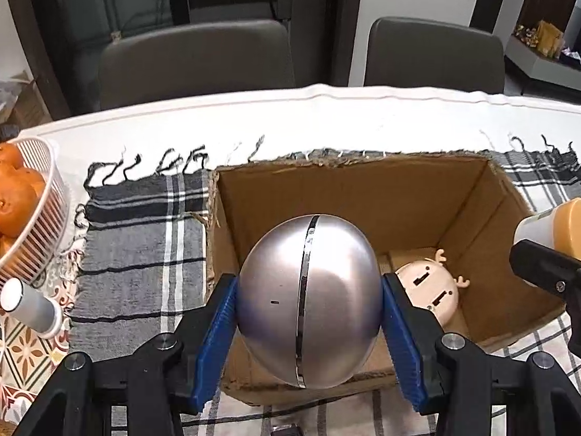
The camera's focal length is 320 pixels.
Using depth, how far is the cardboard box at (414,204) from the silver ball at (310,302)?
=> That's roughly 0.205 metres.
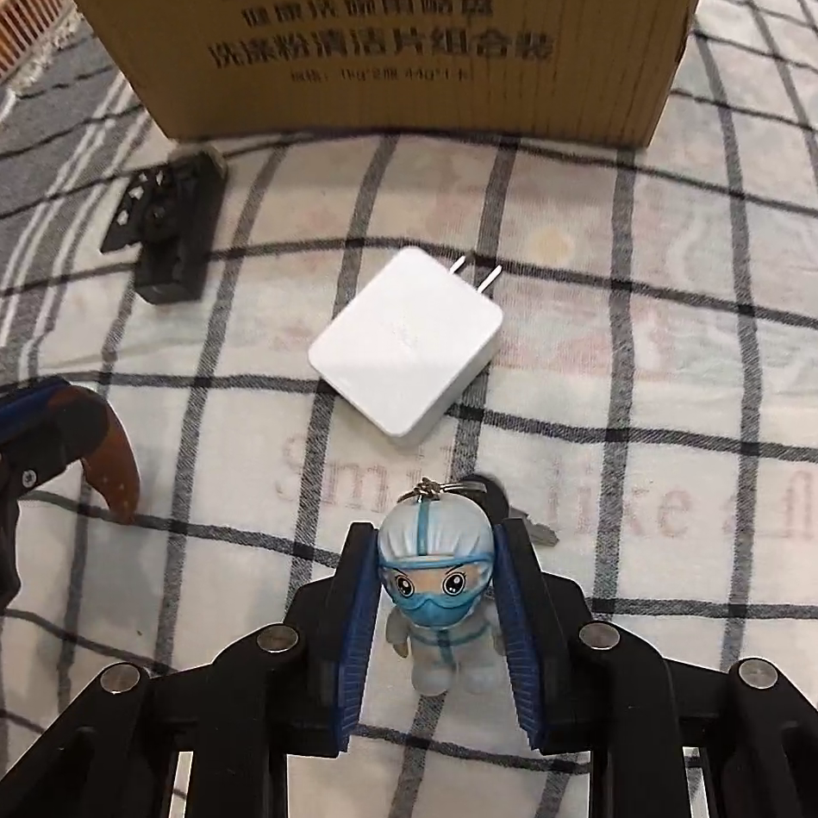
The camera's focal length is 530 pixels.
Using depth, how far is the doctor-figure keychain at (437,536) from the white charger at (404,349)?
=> That's roughly 0.072 metres.
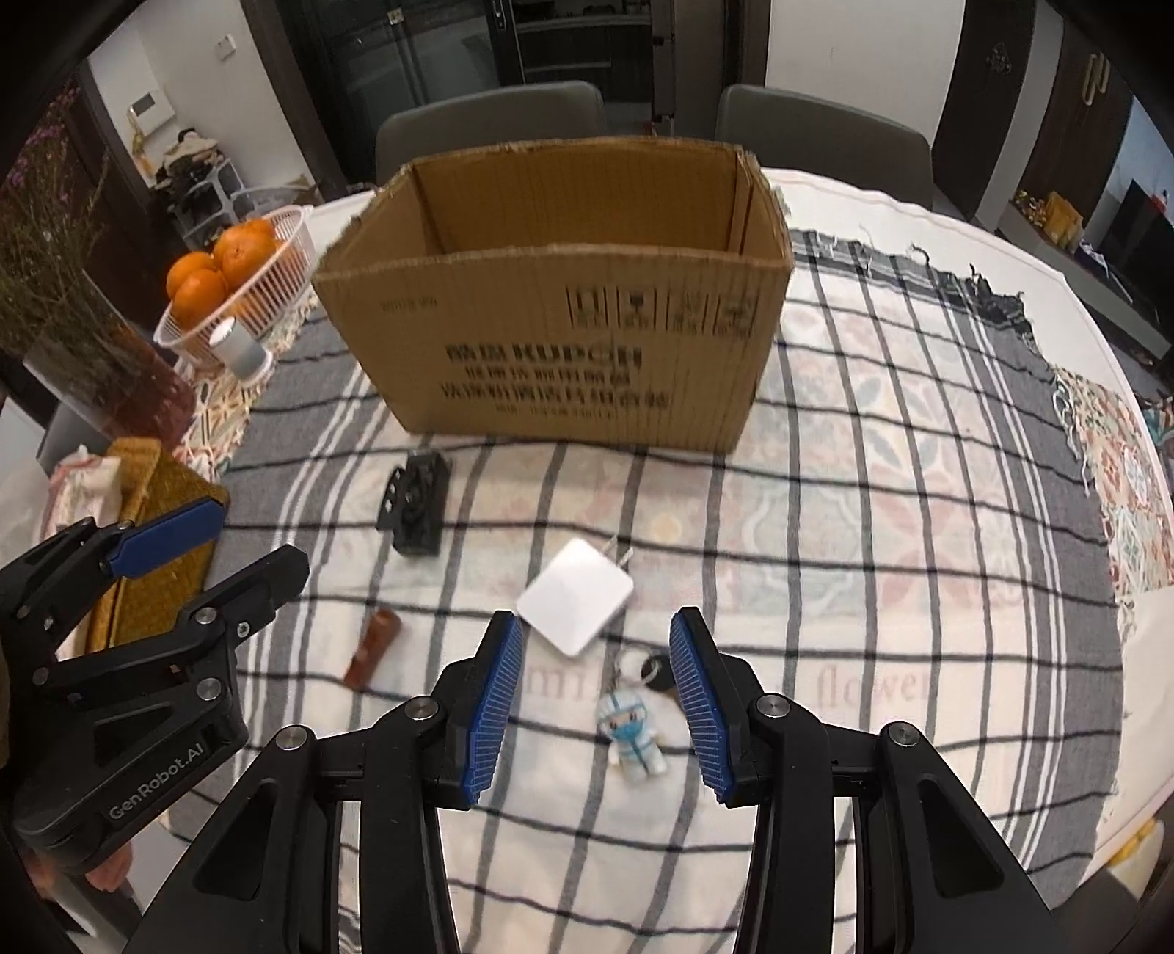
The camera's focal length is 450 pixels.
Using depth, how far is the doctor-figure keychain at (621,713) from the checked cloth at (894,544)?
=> That's roughly 0.204 metres.
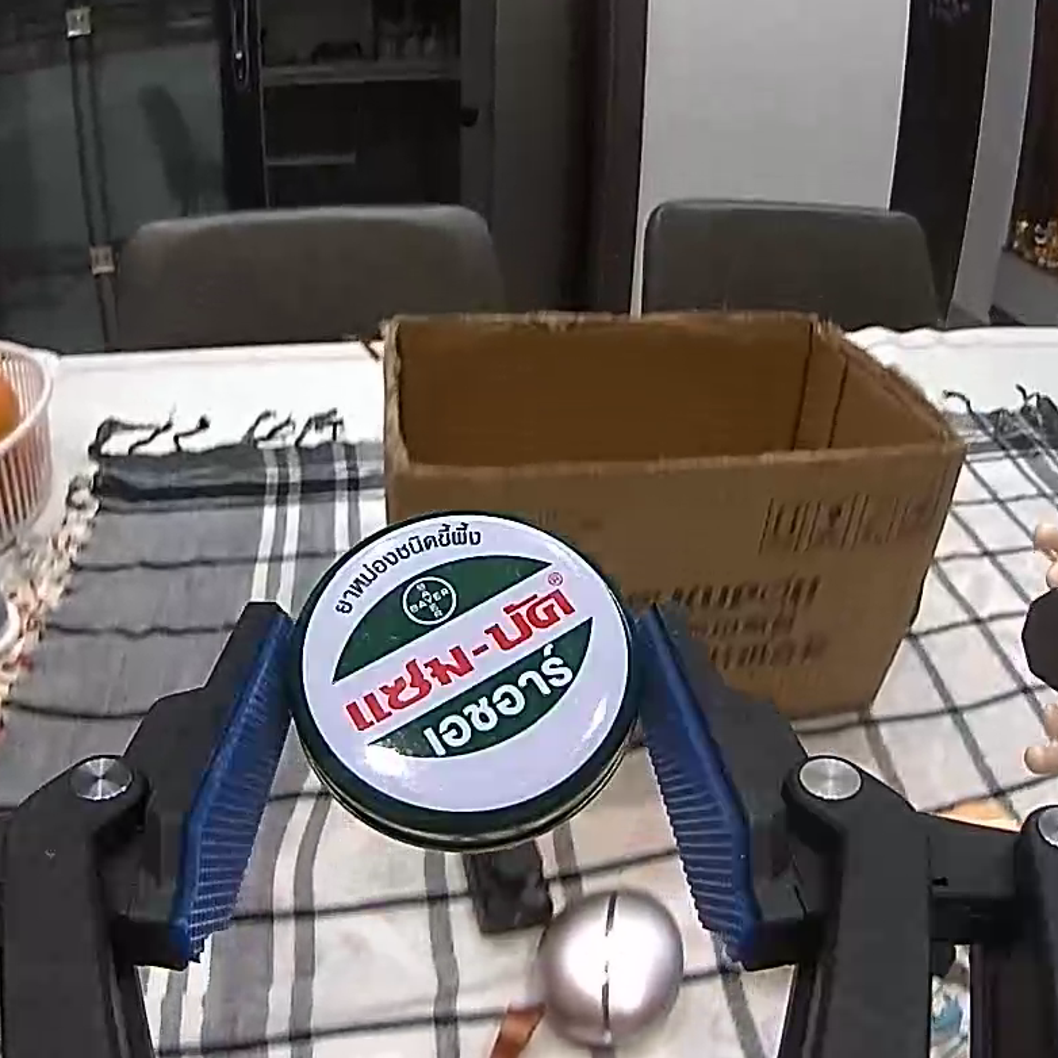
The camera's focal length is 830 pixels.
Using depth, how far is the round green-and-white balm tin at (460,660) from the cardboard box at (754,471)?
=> That's roughly 0.204 metres.
